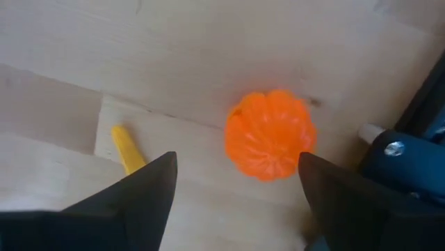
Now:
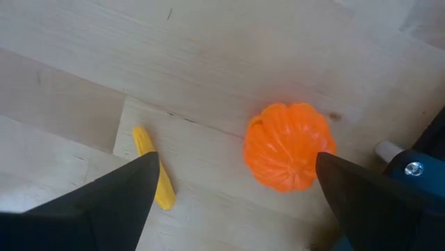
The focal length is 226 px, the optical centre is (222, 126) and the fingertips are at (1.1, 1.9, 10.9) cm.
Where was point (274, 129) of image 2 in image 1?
[253, 118]
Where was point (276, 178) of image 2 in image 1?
[257, 167]
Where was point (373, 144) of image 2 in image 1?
[356, 127]
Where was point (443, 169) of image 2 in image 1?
[423, 146]
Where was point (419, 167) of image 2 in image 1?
[400, 147]
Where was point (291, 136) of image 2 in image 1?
[269, 124]
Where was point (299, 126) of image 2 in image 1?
[277, 114]
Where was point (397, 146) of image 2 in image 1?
[378, 127]
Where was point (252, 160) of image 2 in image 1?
[233, 152]
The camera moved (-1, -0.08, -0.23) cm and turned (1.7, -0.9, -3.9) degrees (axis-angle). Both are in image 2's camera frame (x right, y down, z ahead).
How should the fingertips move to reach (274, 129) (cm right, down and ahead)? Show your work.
In image 1: (253, 118)
Lens distortion: small
Without the rotation = (253, 118) rotated by (-1.7, 0.9, 3.9) degrees = (257, 127)
Shift in x = 257 - 274 = -17 px
Pixels from centre = 257 - 222 = 35 px
Depth = (focal length * move right - pixels from centre * move ahead) / shift = (226 * (-1) - 35 * (-0.23)) / (-17) = (-226 - (-8.05)) / (-17) = -217.95 / (-17) = 12.8 cm
Right of the camera = (x - centre x) * depth / focal length = (274 - 222) * 12.8 / 226 = 2.9 cm
Down from the camera = (y - centre y) * depth / focal length = (129 - 126) * 12.8 / 226 = 0.2 cm
Offset = (right, down, depth) - fingertips = (2.9, 0.2, 12.8) - (1.1, 1.9, 10.9) = (1.8, -1.7, 1.9) cm
Would closing now pinch that exact spot? no
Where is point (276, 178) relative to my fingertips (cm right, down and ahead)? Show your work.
In image 1: (257, 167)
Lens distortion: small
Without the rotation = (257, 167) rotated by (-1.7, 0.9, 3.9) degrees = (258, 177)
Shift in x = 258 - 276 = -18 px
Pixels from centre = 258 - 222 = 36 px
Depth = (focal length * move right - pixels from centre * move ahead) / shift = (226 * (-1) - 36 * (-0.23)) / (-18) = (-226 - (-8.28)) / (-18) = -217.72 / (-18) = 12.1 cm
Right of the camera = (x - centre x) * depth / focal length = (276 - 222) * 12.1 / 226 = 2.9 cm
Down from the camera = (y - centre y) * depth / focal length = (178 - 126) * 12.1 / 226 = 2.8 cm
Offset = (right, down, depth) - fingertips = (2.9, 2.8, 12.1) - (1.1, 1.9, 10.9) = (1.8, 0.9, 1.2) cm
Would closing now pinch that exact spot? maybe
